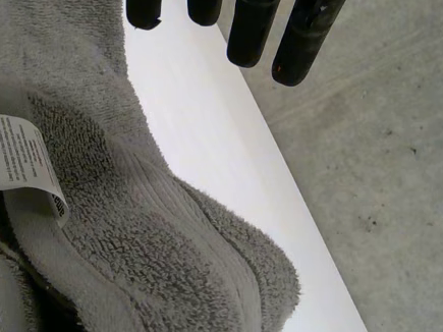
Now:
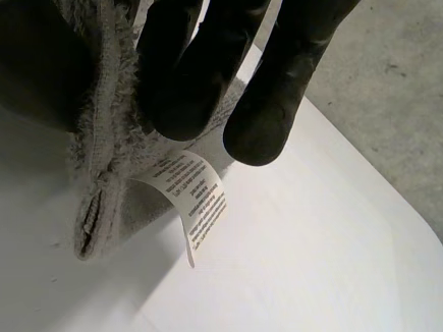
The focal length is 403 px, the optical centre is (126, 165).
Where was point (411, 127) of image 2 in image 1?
out of view
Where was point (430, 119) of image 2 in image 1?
out of view
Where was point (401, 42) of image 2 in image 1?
out of view
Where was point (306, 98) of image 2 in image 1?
out of view
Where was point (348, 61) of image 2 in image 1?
[427, 328]
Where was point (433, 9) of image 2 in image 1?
out of view
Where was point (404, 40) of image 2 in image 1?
out of view
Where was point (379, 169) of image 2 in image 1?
out of view
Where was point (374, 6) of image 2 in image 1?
out of view
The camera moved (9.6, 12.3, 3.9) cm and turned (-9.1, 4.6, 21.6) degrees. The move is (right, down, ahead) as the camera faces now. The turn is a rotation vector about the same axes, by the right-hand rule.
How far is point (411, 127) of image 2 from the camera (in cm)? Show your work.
In image 1: out of view, so can't triangulate
Depth ≈ 56.1 cm
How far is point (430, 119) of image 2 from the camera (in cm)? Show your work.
In image 1: out of view, so can't triangulate
Depth ≈ 54.7 cm
